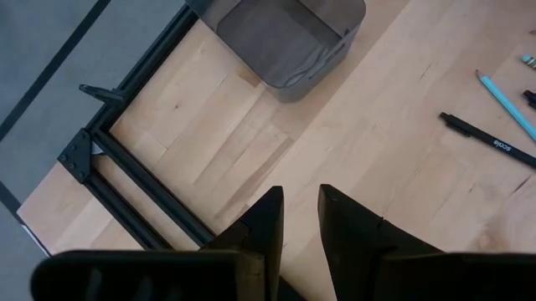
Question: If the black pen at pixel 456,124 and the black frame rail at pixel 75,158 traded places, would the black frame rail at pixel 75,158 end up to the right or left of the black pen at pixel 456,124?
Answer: right

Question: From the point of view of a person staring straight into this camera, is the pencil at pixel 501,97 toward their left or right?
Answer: left

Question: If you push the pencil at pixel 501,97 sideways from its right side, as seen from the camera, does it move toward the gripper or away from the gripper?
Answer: toward the gripper

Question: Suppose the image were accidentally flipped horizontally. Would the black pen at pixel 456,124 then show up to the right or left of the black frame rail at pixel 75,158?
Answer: left

